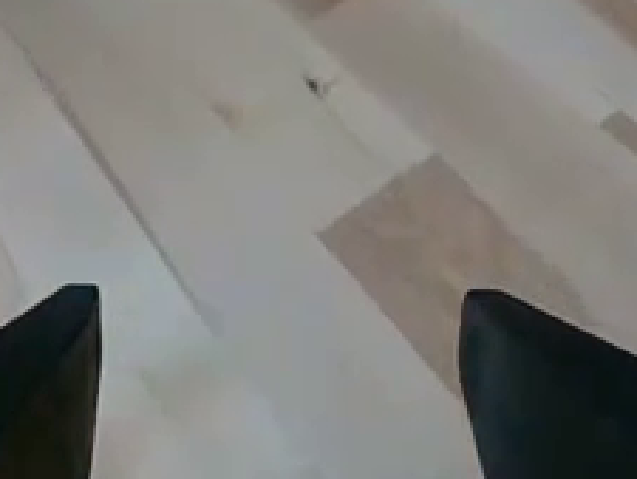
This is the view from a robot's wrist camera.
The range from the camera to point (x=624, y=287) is 27cm.
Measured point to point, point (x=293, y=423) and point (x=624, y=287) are 10cm apart.
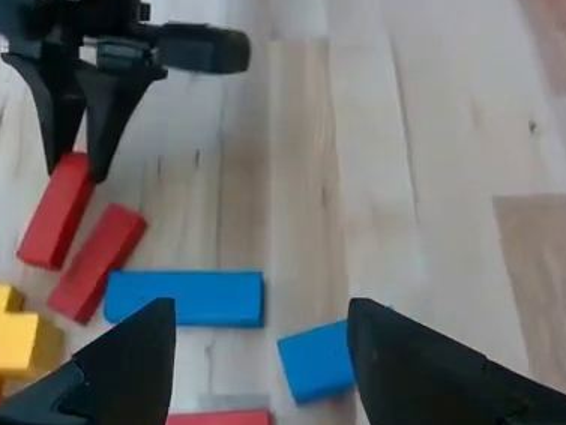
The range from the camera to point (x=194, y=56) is 23cm.
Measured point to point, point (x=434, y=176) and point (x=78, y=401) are 29cm apart.
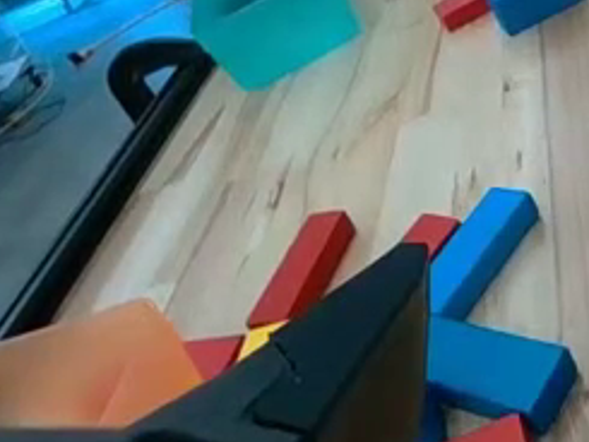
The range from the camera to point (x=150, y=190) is 62cm.
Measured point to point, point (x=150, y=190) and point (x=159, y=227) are 7cm apart.
